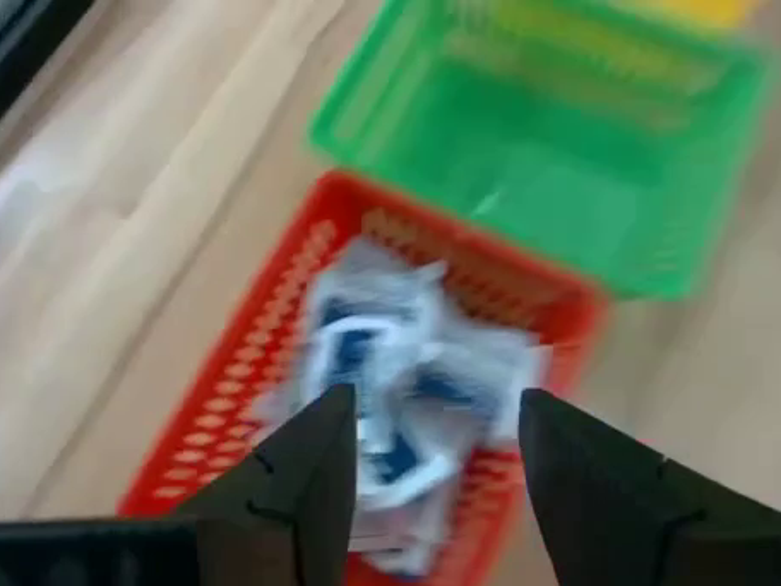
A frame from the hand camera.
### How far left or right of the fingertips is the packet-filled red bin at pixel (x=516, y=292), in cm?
That's 3.6 cm to the right.

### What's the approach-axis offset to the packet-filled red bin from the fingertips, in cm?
I'd say 10.7 cm.

